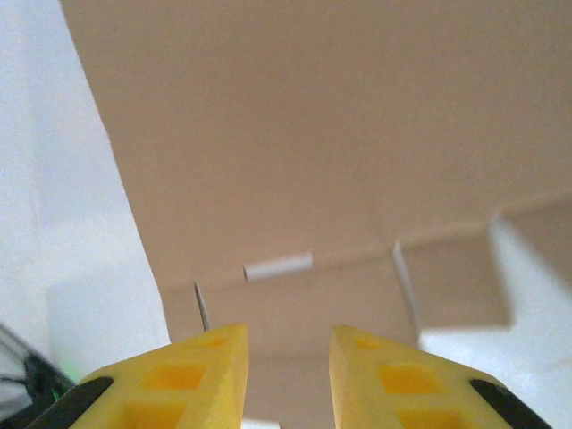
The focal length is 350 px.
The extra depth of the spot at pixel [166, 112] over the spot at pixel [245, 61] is forty-four millimetres.
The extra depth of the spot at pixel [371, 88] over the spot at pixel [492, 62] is twenty-nine millimetres.
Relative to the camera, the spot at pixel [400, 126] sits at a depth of one hundred eighty millimetres.
